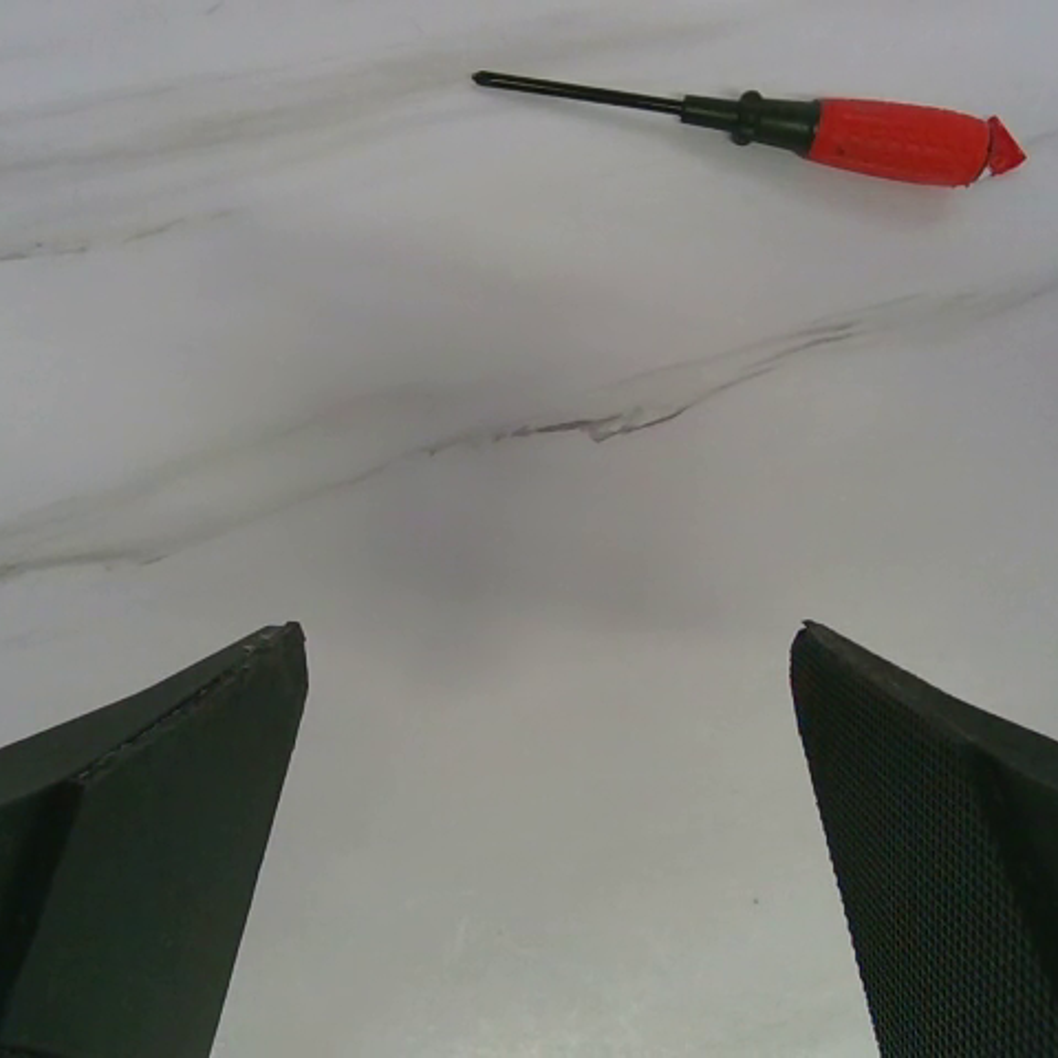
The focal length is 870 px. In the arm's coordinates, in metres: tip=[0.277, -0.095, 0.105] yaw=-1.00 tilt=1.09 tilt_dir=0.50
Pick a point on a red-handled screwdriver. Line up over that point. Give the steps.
Red-handled screwdriver: at (812, 131)
Where the gripper would land: (480, 666)
Offset right in the picture ≈ 0.103 m
Offset up in the picture ≈ 0.167 m
Picture right, in the arm's axes = (cos(yaw), sin(yaw)) = (cos(-1.00), sin(-1.00)) = (0.540, -0.841)
Picture up, in the arm's axes = (-sin(yaw), cos(yaw)) = (0.841, 0.540)
Move = offset right × picture right + offset up × picture up = 0.103 × (0.540, -0.841) + 0.167 × (0.841, 0.540) = (0.196, 0.004) m
New position = tip + move = (0.277, -0.095) + (0.196, 0.004) = (0.473, -0.091) m
Length of the move = √(0.196² + 0.004²) = 0.196 m
Lined up already (within 0.02 m)? 0.196 ≥ 0.02, so no
